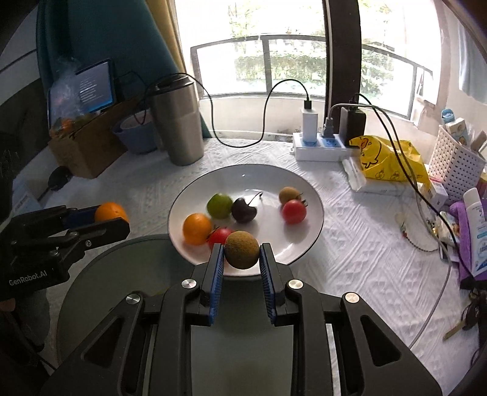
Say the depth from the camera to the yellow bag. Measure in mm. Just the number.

213

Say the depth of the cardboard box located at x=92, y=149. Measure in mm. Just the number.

334

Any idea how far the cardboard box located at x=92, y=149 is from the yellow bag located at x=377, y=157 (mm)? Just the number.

570

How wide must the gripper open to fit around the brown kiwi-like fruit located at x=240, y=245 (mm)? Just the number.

21

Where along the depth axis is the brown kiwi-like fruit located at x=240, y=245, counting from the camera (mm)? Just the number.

112

